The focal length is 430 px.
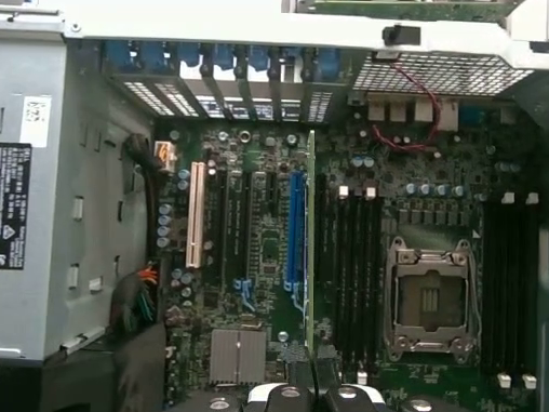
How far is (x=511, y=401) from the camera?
0.346 metres

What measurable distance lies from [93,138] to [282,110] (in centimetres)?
13.7

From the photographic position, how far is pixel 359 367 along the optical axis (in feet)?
1.132

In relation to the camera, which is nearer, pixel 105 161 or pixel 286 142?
pixel 105 161

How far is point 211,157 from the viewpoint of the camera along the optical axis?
1.192ft

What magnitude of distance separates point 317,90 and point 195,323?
215mm

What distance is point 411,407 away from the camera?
89mm

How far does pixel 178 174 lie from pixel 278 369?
181 mm

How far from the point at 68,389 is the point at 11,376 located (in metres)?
0.027

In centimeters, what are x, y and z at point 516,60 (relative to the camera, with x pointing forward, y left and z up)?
(22.3, -13.1, 7.9)

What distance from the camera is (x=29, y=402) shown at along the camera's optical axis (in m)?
0.212

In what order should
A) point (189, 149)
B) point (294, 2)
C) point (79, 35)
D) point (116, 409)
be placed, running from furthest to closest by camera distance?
point (189, 149)
point (294, 2)
point (116, 409)
point (79, 35)

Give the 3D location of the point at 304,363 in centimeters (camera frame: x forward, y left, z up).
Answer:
(12.5, -0.9, -4.6)

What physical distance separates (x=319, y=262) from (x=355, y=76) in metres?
0.151

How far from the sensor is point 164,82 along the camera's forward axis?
27.1 cm

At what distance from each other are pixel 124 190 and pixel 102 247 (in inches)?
1.95

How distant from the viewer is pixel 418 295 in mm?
349

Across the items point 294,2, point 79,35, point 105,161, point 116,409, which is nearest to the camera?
point 79,35

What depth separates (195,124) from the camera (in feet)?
1.199

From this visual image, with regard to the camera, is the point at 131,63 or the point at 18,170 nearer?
the point at 18,170

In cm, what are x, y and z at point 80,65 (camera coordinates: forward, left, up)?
(23.6, 10.7, 7.8)

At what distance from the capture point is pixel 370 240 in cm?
35.3

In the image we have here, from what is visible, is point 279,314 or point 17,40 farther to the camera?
point 279,314
